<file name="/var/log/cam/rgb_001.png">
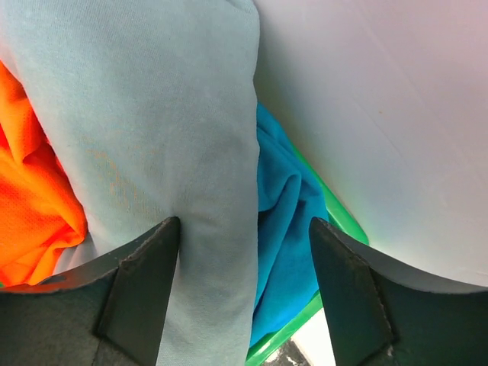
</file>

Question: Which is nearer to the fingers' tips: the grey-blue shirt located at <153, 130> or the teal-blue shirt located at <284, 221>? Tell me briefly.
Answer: The teal-blue shirt is nearer.

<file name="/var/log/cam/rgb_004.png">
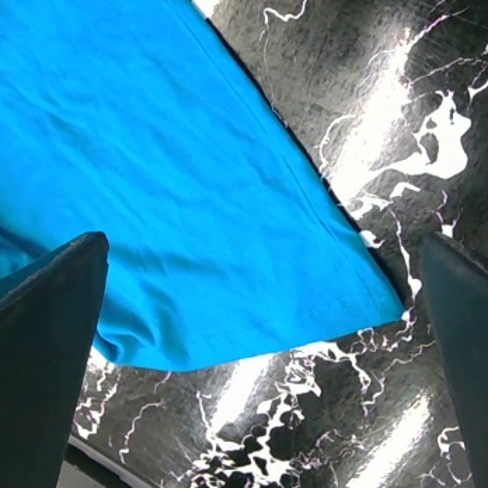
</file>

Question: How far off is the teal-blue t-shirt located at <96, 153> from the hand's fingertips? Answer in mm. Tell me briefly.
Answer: 190 mm away.

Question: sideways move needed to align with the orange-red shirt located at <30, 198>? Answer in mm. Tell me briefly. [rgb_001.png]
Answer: About 119 mm to the left, I think.

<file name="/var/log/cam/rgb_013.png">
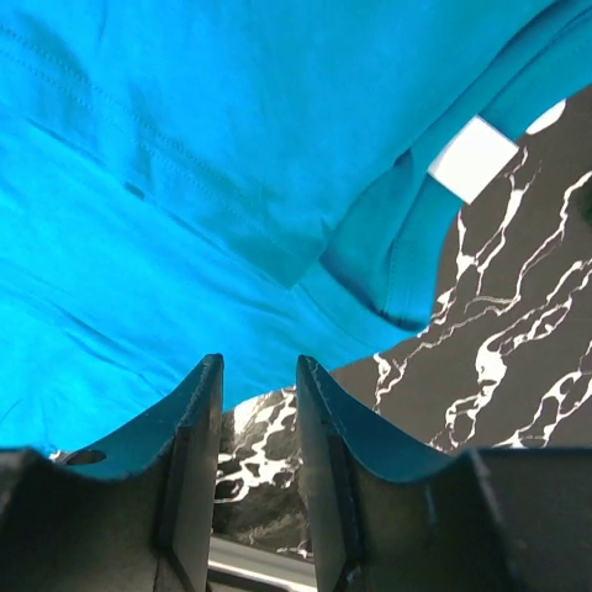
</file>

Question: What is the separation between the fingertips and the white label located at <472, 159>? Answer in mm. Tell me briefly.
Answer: Distance is 118 mm.

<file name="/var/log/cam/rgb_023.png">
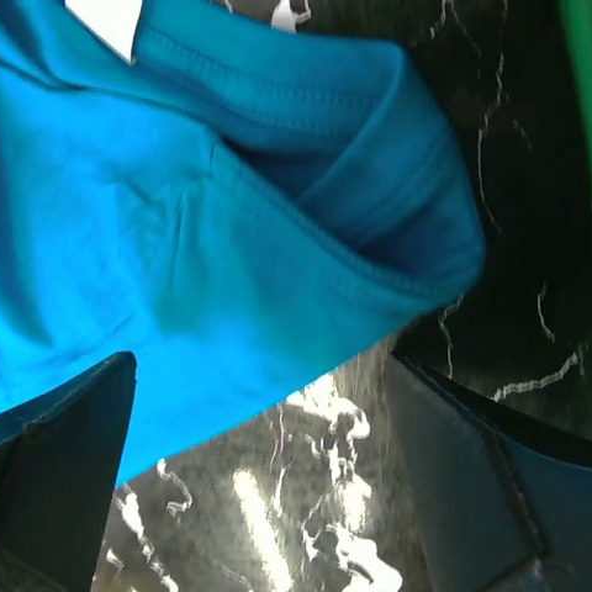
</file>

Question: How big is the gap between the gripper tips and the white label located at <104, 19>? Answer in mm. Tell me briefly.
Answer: 112 mm away.

